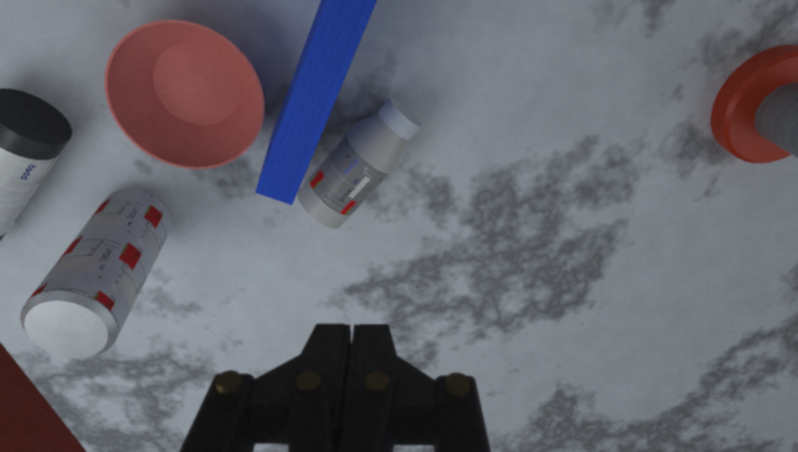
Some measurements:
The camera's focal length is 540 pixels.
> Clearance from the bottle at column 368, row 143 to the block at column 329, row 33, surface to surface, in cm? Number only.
1.5
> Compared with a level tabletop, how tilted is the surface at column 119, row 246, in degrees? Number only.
90
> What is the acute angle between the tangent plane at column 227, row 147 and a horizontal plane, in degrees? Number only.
60
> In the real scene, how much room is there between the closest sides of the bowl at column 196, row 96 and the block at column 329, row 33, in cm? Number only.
0.9
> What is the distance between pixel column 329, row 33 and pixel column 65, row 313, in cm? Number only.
21.9
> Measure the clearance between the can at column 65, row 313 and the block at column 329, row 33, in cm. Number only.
10.2
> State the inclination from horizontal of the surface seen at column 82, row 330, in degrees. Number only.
0
